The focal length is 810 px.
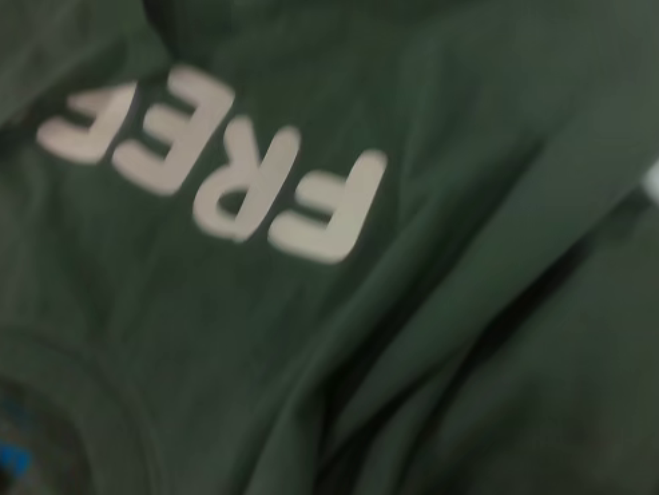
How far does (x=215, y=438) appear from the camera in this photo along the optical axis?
294 millimetres

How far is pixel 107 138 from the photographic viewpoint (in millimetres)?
352

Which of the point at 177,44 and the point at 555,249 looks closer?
the point at 555,249

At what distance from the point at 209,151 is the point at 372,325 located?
0.105 metres

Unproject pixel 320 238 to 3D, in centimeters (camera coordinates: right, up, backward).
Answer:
(-0.4, 0.3, -30.9)

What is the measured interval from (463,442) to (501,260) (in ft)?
0.211

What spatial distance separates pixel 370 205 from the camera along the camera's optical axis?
0.309m

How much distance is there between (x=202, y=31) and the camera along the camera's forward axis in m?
0.356

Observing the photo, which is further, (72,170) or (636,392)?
(72,170)

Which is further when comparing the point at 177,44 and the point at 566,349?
the point at 177,44

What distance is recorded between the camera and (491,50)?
31.6 cm

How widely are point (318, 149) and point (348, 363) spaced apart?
88mm

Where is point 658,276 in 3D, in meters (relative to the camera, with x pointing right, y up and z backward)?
(0.112, -0.010, -0.276)

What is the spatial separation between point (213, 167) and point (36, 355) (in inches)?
3.97

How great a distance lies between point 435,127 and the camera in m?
0.311

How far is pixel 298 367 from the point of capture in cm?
29.4

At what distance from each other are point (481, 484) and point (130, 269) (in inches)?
6.23

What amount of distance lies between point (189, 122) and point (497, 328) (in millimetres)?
156

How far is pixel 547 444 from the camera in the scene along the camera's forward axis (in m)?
0.266

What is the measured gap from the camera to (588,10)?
309 millimetres

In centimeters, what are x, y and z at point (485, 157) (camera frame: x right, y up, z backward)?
(5.8, 3.4, -30.1)
